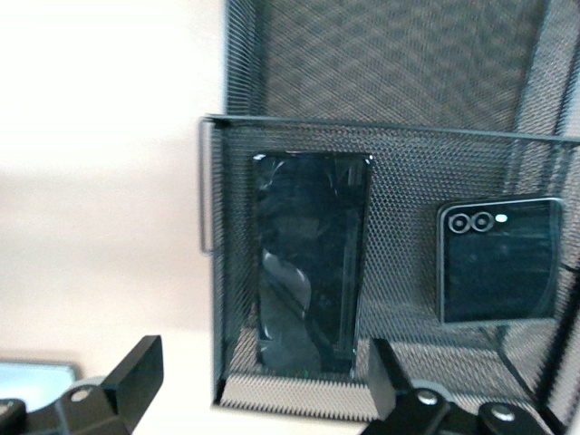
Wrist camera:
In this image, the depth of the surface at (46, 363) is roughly 0.436 metres.
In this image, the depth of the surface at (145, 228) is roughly 0.378 metres.
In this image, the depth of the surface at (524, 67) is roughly 0.311 metres.
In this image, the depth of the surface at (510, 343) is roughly 0.295 metres.
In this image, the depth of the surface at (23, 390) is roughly 0.443 metres.
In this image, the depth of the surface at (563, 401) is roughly 0.240 metres.
